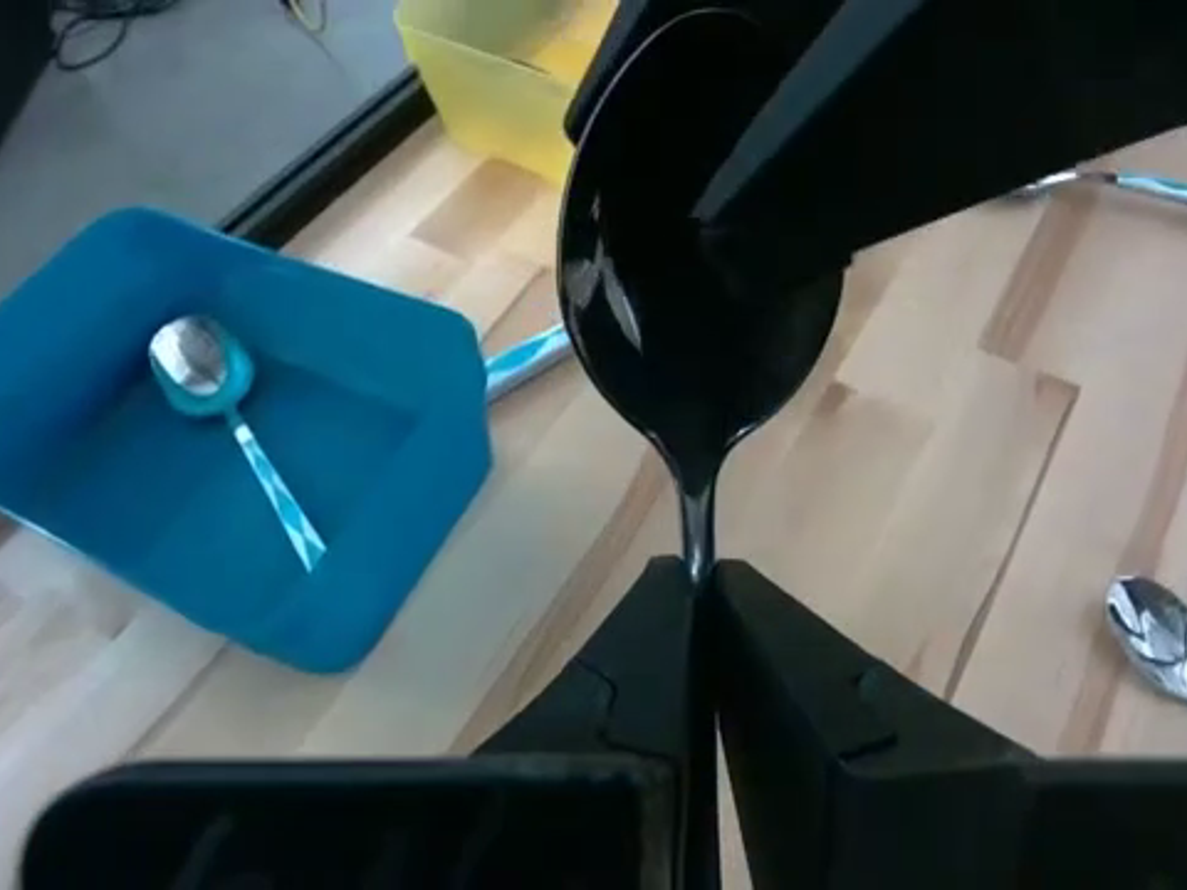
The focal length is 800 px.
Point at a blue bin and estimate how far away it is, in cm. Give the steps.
Position in the image: (35, 419)
Edge pixels: (15, 294), (445, 534)
Apparent span = √((445 - 15)² + (534 - 294)²) = 492 px
Real span ≈ 18.8 cm
Distance = focal length × real span / apparent span = 800 × 18.8 / 492 = 30.6 cm
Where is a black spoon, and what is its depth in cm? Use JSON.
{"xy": [696, 349], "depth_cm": 10.7}
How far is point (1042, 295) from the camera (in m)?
0.342
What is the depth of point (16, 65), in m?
2.048
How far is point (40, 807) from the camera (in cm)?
26.1
